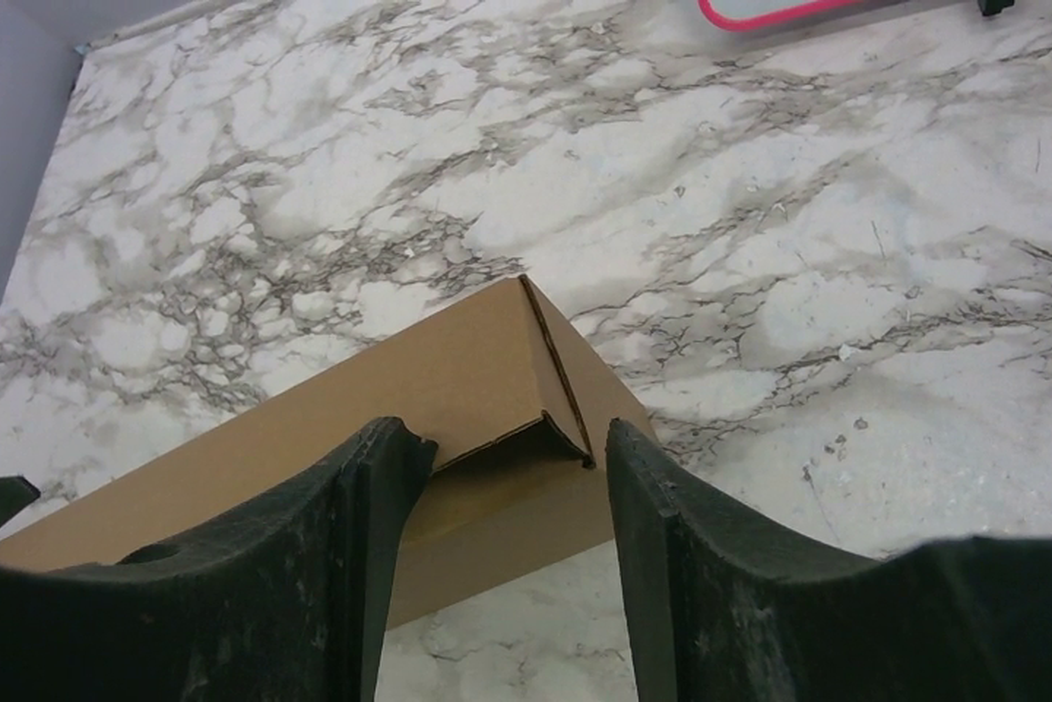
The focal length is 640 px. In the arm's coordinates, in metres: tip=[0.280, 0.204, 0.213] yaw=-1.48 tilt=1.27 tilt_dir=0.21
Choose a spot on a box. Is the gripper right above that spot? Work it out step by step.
Box: at (496, 383)
Spot straight below the gripper: (506, 435)
Offset right in the image ≈ -0.005 m
Offset up in the image ≈ 0.014 m
Image right, in the arm's axes = (cos(yaw), sin(yaw)) = (cos(-1.48), sin(-1.48)) = (0.091, -0.996)
Image up, in the arm's axes = (-sin(yaw), cos(yaw)) = (0.996, 0.091)
Move = offset right * image right + offset up * image up = -0.005 * (0.091, -0.996) + 0.014 * (0.996, 0.091) = (0.013, 0.006) m
New position = tip + move = (0.280, 0.204) + (0.013, 0.006) = (0.293, 0.210) m
Length of the move = sqrt(0.013^2 + 0.006^2) = 0.014 m
Lined up (within 0.02 m)? 0.014 < 0.02, so yes
